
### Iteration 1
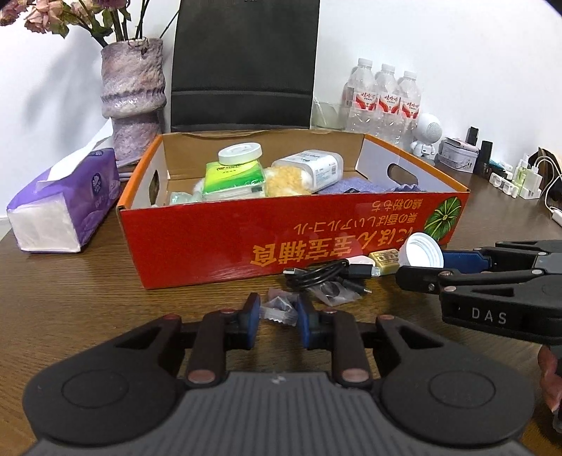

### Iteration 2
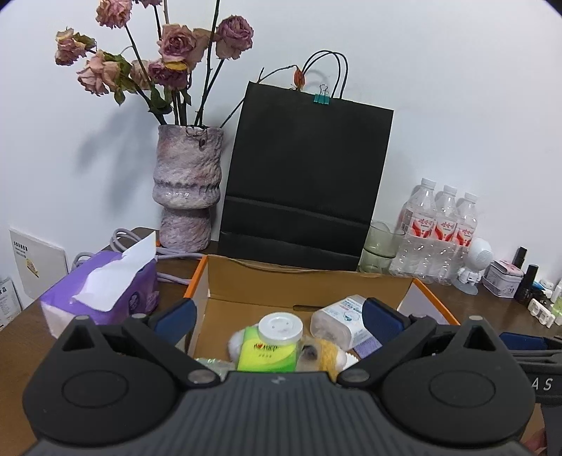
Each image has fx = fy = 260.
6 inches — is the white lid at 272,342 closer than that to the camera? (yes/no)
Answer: No.
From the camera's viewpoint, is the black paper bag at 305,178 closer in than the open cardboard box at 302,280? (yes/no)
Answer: No.
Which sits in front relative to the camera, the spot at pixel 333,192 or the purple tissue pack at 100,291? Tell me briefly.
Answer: The purple tissue pack at 100,291, it seems.
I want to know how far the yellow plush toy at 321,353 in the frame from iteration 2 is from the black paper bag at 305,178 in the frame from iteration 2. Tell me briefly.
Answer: Roughly 11.2 inches in a straight line.
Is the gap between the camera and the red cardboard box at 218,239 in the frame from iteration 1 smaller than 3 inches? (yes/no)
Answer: No.
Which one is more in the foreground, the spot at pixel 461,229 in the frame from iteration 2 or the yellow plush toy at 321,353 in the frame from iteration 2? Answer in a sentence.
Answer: The yellow plush toy at 321,353 in the frame from iteration 2 is closer.
